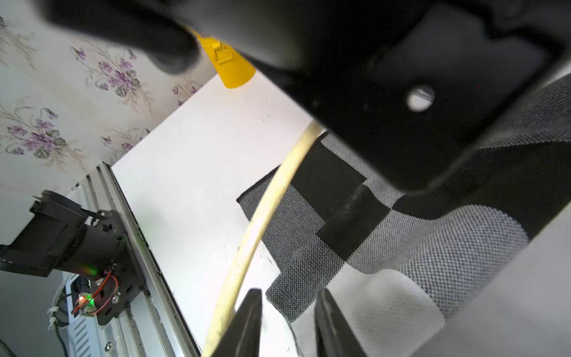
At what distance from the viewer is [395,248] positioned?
0.212m

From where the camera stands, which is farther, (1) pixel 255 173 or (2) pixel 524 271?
(1) pixel 255 173

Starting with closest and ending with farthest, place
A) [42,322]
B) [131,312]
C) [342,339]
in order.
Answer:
1. [342,339]
2. [131,312]
3. [42,322]

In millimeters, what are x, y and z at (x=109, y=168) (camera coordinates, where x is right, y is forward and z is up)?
(-464, 547, 24)

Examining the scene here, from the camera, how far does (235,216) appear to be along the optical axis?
31.7cm

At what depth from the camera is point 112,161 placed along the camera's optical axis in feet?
1.862

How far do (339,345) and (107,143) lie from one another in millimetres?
695

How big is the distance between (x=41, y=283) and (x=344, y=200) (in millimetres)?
542

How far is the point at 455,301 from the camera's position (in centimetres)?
11.5

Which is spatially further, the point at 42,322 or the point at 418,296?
the point at 42,322

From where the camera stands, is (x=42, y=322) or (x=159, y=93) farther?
(x=159, y=93)

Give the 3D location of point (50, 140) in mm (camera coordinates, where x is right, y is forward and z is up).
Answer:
(-536, 474, 79)

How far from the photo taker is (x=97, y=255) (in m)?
0.310

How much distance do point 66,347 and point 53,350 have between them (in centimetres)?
2.5

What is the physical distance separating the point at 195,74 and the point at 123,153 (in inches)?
11.48

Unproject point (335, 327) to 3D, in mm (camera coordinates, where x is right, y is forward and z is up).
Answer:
(17, 70, -47)

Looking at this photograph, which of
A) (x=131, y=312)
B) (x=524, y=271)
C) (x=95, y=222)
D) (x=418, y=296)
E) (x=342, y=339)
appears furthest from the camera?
(x=95, y=222)

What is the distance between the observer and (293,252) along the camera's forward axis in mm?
249

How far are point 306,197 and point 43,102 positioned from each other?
0.597m

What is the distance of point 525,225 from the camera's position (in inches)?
5.05

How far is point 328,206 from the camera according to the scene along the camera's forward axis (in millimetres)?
268

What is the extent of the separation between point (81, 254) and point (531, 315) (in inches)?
19.74

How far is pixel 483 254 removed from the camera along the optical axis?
123 mm
